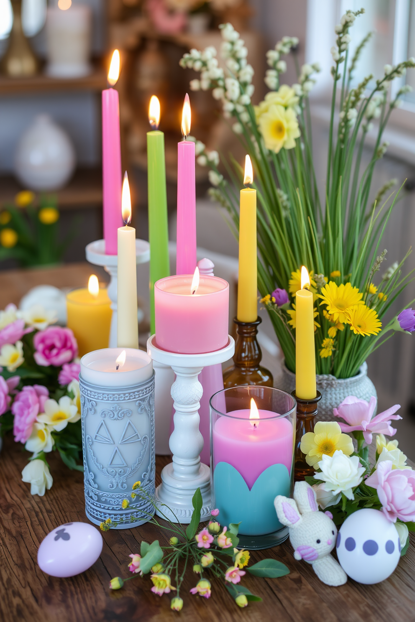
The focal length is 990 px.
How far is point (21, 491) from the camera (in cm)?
103.8
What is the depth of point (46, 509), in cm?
100.4
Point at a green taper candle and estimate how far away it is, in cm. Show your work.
Location: (156, 205)
Edge pixels: (154, 95), (154, 332)
Size in pixels = 332 - 95 = 237 px
Physical size ~ 24.9 cm
Distance from the camera = focal length * physical size / size in pixels = 990 * 24.9 / 237 = 104.0 cm
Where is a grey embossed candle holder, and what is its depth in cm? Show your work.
Location: (117, 434)
Edge pixels: (116, 347), (119, 528)
Size in pixels = sqrt((119 - 116)**2 + (528 - 347)**2) = 181 px
Physical size ~ 17.2 cm
Distance from the camera = focal length * physical size / size in pixels = 990 * 17.2 / 181 = 94.1 cm
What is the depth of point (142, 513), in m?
0.964
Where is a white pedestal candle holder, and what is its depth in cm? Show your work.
Location: (186, 433)
Edge pixels: (182, 521), (190, 355)
Size in pixels = sqrt((190 - 182)**2 + (521 - 355)**2) = 166 px
Physical size ~ 16.3 cm
Distance from the camera = focal length * physical size / size in pixels = 990 * 16.3 / 166 = 97.2 cm
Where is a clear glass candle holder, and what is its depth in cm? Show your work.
Location: (252, 460)
Edge pixels: (251, 386), (252, 548)
Size in pixels = sqrt((252 - 251)**2 + (548 - 386)**2) = 162 px
Physical size ~ 15.0 cm
Distance from the camera = focal length * physical size / size in pixels = 990 * 15.0 / 162 = 91.7 cm
